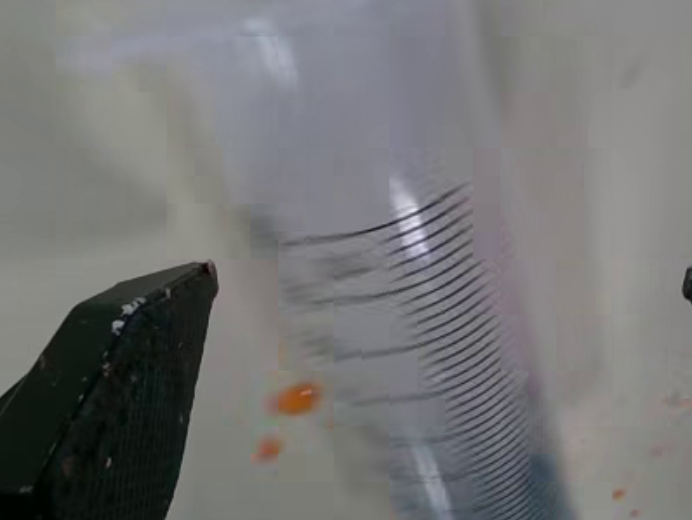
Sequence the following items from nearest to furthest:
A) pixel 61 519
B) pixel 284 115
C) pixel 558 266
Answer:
pixel 61 519 < pixel 284 115 < pixel 558 266

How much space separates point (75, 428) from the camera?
64 mm

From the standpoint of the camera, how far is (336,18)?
94 millimetres

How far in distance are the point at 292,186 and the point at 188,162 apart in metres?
0.016

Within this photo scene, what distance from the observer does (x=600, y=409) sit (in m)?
0.151

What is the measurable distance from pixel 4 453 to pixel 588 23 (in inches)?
4.06

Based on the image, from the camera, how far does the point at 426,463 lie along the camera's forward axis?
0.460ft

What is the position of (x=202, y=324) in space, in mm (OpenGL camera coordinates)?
(-21, -9, -101)

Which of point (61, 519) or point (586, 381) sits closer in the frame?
point (61, 519)

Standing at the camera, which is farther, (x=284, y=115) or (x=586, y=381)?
(x=586, y=381)

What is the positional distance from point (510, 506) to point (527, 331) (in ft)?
0.143

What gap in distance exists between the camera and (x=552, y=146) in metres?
0.118

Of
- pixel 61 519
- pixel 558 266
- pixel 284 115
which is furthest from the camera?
pixel 558 266

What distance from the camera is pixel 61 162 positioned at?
0.101 m

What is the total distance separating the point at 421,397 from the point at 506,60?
0.206ft

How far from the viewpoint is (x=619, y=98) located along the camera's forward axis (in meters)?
0.120

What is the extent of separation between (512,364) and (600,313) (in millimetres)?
22

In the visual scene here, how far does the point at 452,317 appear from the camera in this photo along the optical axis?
0.399 ft

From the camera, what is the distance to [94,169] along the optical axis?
0.102 m

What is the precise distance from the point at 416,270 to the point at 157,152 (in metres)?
0.045

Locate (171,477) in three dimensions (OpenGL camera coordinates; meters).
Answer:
(-0.021, -0.026, -0.084)

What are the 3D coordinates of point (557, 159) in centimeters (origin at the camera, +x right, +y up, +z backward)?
(3.8, 1.8, -12.0)

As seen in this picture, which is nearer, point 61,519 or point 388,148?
point 61,519
